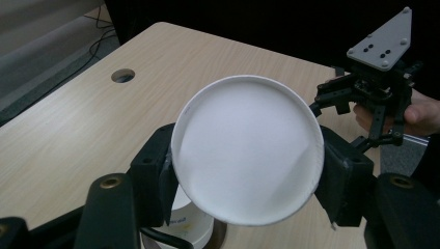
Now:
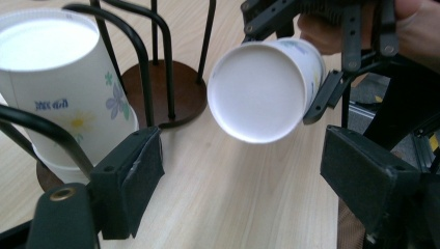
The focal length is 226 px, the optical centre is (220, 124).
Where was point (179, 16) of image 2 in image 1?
hidden
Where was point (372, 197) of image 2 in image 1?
on the gripper
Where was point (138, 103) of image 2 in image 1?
hidden
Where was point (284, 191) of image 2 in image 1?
out of view
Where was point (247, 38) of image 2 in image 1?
moved
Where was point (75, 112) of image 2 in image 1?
[188, 221]
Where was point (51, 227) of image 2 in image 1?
on the gripper
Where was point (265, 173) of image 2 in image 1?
[311, 238]
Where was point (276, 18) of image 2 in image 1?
moved
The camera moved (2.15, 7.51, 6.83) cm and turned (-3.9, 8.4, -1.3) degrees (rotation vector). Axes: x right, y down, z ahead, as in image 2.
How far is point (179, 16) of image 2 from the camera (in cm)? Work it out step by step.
Match in image 1: hidden, so can't triangulate
Depth by eye ≈ 39.6 cm
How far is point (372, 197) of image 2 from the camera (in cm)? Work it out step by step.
Match in image 1: it moves with the camera, so can't triangulate
Depth by eye ≈ 6.8 cm
